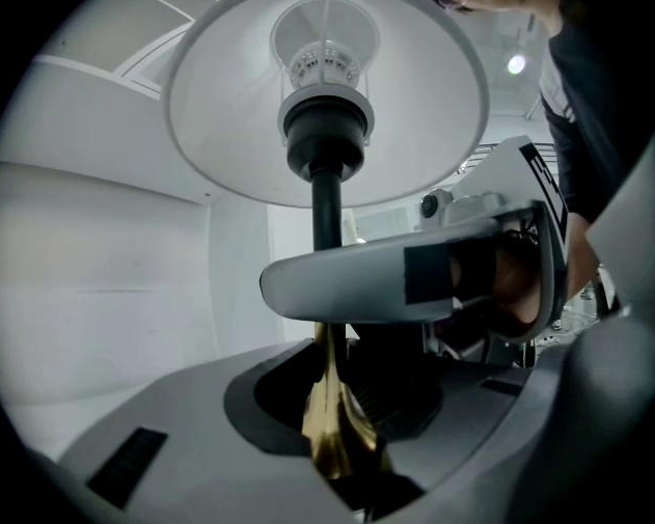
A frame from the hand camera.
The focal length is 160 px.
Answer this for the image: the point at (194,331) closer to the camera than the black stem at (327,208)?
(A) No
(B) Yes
(A) No
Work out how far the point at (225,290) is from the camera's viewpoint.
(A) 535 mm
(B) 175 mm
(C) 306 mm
(C) 306 mm
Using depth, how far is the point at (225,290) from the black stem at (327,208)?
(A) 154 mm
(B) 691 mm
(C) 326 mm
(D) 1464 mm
(C) 326 mm
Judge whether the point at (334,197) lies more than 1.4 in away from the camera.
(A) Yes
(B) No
(A) Yes
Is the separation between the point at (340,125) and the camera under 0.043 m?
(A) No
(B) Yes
(A) No
